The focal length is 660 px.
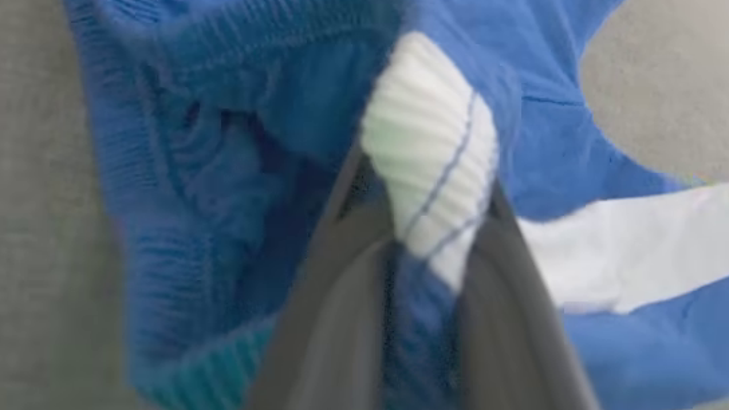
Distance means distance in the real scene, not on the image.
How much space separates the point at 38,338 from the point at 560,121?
0.670 feet

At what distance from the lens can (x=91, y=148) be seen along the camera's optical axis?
16.7 centimetres

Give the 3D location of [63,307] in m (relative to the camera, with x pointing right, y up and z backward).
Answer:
(-0.069, -0.023, -0.158)

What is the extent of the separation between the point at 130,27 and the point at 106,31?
0.018 meters

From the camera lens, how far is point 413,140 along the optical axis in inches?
3.24

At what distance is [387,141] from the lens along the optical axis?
83mm

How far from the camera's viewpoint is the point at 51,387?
15.5 centimetres

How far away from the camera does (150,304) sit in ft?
0.503

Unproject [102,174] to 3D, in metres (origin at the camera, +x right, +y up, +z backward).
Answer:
(-0.064, 0.008, -0.165)

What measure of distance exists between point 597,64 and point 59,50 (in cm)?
25.6

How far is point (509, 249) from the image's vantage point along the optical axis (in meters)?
0.080

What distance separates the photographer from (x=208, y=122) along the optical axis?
0.170 metres

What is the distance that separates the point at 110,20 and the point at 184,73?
0.89 inches

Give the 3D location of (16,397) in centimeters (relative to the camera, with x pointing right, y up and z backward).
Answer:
(-7.4, -4.0, -15.1)

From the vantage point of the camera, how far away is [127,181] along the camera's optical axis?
0.164m

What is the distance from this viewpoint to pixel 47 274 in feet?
0.516
